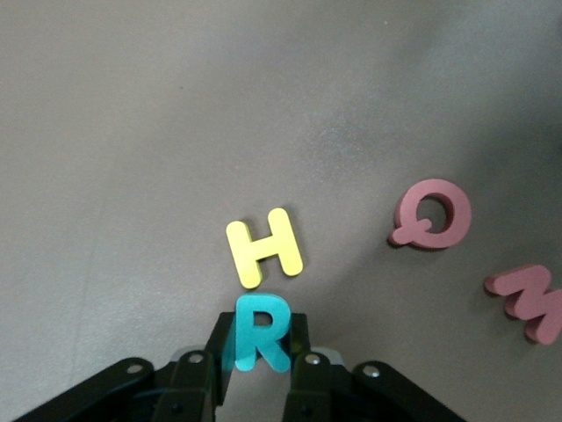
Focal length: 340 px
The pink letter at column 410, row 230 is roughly 3 centimetres across.
